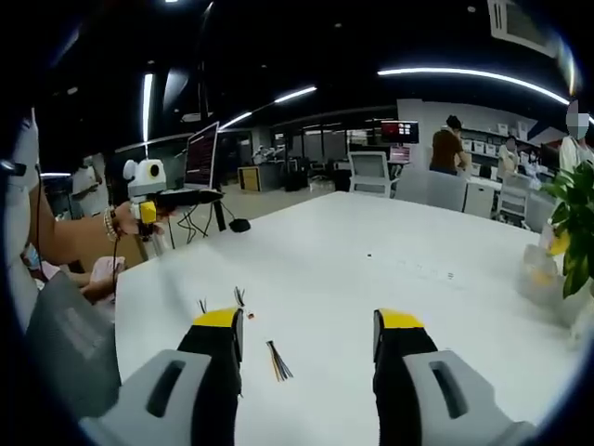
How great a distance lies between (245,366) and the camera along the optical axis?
0.210 m

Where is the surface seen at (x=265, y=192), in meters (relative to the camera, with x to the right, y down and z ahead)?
(-0.994, -0.856, 5.005)

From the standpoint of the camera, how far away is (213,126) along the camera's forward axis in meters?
0.580

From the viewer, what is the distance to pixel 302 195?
4.433 meters

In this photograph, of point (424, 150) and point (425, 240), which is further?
point (424, 150)

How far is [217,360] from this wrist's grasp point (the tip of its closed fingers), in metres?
0.083

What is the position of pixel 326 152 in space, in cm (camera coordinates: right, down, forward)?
(61.9, -203.3, 520.0)

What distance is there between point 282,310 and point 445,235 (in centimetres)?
55.6

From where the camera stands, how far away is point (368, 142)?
4.801 m

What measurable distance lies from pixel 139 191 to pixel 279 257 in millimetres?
357

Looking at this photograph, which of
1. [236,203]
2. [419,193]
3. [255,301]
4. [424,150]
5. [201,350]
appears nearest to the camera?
[201,350]

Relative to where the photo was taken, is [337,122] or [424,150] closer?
[424,150]

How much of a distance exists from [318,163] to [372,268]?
17.430 ft

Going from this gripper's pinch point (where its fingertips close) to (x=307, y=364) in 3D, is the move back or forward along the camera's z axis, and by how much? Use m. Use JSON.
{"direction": "forward", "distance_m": 0.087}

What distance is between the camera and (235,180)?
5.636 meters

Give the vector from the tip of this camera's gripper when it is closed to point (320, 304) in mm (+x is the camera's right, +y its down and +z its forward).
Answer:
(18, 84, 200)

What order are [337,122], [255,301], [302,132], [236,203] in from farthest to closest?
1. [302,132]
2. [337,122]
3. [236,203]
4. [255,301]

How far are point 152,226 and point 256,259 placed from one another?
0.274 m

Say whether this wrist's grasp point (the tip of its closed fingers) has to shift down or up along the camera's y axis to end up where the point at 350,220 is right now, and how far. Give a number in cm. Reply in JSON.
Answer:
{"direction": "up", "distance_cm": 7.3}

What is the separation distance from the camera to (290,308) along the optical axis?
0.322 meters

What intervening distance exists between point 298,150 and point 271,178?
1221 millimetres

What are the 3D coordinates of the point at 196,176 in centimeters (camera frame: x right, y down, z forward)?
(-43.6, -20.0, 69.0)

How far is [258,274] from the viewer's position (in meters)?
0.423

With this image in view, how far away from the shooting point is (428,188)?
3.190 feet

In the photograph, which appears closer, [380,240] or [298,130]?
[380,240]

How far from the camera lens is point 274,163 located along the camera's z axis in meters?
5.352

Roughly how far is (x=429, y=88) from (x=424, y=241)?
17.728ft
